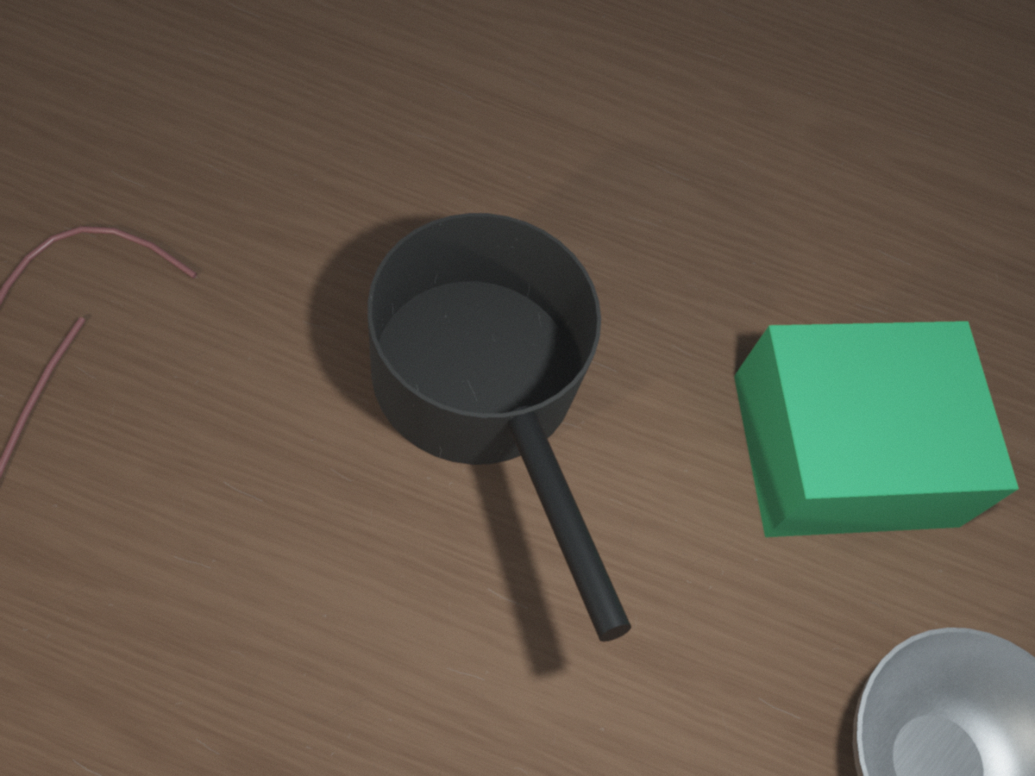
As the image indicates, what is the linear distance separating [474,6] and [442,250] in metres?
0.319

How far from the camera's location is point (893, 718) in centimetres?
78.5

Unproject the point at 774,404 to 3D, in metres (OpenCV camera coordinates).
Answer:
(0.192, 0.013, 0.813)

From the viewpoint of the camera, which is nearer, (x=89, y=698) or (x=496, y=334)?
(x=89, y=698)

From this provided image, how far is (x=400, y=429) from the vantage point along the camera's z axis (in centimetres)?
83.2

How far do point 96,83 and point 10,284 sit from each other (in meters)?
0.211

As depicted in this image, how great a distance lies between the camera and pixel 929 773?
0.773 meters

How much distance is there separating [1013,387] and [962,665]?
265 mm

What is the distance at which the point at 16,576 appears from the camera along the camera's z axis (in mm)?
759

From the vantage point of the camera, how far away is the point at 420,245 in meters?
0.828

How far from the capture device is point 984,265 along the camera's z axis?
3.217 ft

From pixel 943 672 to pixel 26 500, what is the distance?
2.214 ft

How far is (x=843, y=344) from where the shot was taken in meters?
0.819

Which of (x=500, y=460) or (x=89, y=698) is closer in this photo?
(x=89, y=698)

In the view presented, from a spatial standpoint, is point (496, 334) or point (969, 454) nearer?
point (969, 454)

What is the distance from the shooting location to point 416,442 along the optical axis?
0.830 meters

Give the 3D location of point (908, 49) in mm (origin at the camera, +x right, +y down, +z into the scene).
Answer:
(391, -338, 1086)
